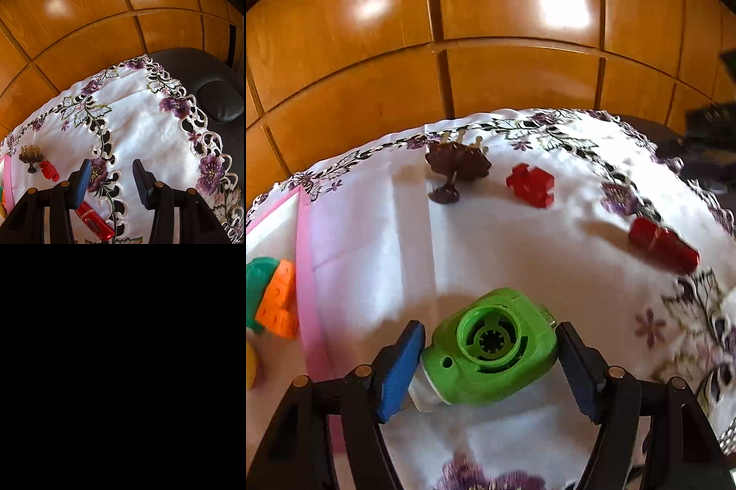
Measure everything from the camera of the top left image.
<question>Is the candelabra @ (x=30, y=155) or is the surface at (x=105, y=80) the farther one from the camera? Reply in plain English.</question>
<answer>Checking the candelabra @ (x=30, y=155) against the surface at (x=105, y=80), the farther from the camera turns out to be the surface at (x=105, y=80).</answer>
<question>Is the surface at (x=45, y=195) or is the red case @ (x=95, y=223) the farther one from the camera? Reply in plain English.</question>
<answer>Checking the surface at (x=45, y=195) against the red case @ (x=95, y=223), the farther from the camera turns out to be the red case @ (x=95, y=223).</answer>
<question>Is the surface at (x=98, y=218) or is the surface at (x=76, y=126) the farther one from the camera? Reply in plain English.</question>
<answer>Checking the surface at (x=98, y=218) against the surface at (x=76, y=126), the farther from the camera turns out to be the surface at (x=76, y=126).</answer>
